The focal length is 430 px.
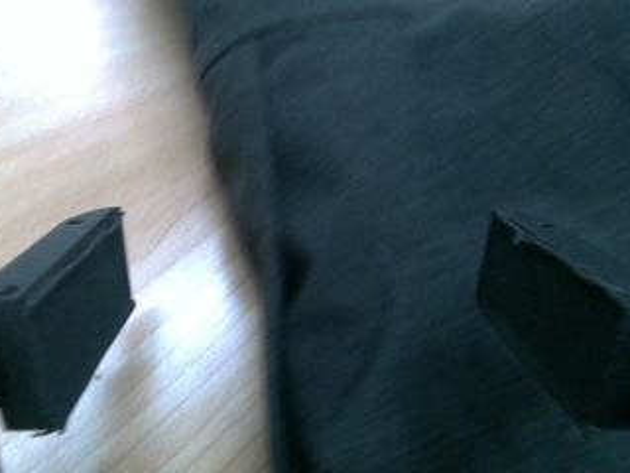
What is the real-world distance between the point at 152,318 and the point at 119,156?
0.06 m

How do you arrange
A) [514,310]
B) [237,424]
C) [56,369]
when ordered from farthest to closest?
[237,424] → [514,310] → [56,369]

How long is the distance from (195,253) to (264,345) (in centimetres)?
3.6

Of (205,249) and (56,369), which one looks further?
(205,249)

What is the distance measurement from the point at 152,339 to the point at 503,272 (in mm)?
90

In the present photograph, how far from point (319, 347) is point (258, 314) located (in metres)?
0.02

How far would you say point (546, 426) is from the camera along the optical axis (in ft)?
0.35

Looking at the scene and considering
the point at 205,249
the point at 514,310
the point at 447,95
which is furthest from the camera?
the point at 447,95

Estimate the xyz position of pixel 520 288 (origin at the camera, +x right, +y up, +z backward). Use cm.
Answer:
(4.1, -1.0, -8.9)

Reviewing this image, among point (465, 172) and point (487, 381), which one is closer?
point (487, 381)

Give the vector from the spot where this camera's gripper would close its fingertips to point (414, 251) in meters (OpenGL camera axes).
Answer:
(0.028, -0.002, -0.011)

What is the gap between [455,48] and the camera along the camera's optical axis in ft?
0.54

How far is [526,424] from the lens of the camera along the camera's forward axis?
0.10 meters

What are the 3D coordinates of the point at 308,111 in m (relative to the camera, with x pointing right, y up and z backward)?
(-0.003, 0.040, -0.138)

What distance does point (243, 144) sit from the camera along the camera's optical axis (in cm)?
12.9

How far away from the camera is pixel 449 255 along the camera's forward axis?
12.3 centimetres

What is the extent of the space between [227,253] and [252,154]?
32 millimetres

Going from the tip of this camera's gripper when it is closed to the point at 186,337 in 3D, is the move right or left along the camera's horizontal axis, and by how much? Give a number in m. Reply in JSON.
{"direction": "left", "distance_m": 0.036}

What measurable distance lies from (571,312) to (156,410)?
0.316 ft

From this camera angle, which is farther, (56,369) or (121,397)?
(121,397)

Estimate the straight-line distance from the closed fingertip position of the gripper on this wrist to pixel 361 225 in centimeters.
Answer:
1.9

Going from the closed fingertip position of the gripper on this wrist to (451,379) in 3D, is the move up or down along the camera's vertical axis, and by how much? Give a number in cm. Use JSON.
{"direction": "down", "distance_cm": 3.3}

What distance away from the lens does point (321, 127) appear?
0.14 metres

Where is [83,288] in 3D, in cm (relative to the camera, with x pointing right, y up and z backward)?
(-4.2, -1.0, -7.4)

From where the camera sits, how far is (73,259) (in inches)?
2.86

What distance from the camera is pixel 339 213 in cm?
12.5

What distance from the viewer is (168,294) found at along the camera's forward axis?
12.3 centimetres
